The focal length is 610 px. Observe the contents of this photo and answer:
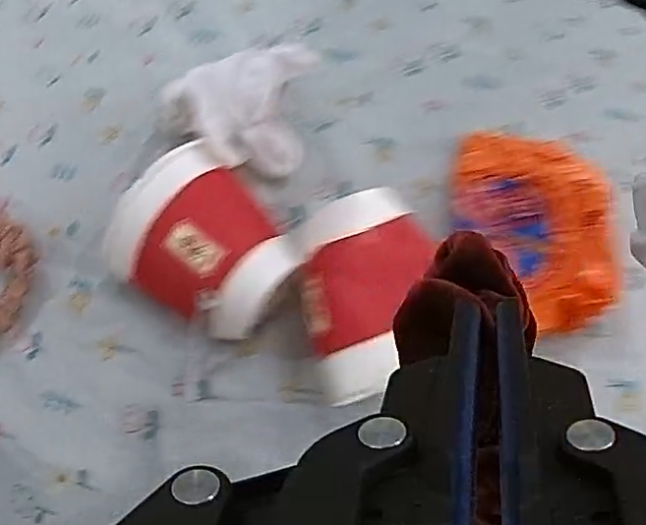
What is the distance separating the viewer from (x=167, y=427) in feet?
0.930

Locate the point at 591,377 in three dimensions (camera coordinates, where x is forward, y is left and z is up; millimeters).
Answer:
(289, -135, -63)

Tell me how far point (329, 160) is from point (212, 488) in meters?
0.286

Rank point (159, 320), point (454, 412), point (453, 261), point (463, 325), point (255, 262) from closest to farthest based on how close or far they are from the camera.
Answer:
1. point (454, 412)
2. point (463, 325)
3. point (453, 261)
4. point (255, 262)
5. point (159, 320)

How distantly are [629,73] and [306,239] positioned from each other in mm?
280

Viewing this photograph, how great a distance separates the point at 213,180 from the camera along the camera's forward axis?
30.4cm

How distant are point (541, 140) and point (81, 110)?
0.299 meters

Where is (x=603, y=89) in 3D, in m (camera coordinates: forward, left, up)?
(0.377, -0.193, 0.119)

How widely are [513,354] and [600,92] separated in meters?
0.347

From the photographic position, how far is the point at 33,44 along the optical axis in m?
0.393

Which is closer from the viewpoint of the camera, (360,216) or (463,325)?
(463,325)

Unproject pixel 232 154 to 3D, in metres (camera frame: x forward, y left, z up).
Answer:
(0.321, 0.050, 0.056)

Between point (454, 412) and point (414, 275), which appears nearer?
point (454, 412)

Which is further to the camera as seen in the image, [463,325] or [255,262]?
[255,262]

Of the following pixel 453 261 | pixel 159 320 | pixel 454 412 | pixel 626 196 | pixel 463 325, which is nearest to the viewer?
pixel 454 412

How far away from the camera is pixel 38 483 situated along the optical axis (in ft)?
0.873

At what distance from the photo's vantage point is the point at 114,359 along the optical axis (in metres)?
0.298

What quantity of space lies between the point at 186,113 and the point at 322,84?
95mm

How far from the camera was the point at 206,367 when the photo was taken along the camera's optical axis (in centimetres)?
29.7

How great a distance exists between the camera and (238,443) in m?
0.280

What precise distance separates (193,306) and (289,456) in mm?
83

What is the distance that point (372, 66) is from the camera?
38.4cm

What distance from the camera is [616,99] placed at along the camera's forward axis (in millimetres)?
373
